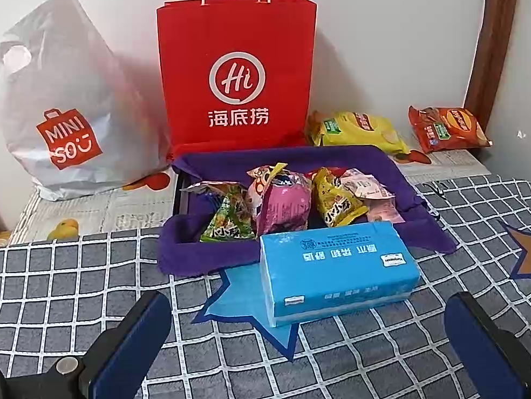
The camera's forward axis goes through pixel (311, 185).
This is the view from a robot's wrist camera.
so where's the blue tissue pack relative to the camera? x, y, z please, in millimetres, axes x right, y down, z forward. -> (10, 72, 316)
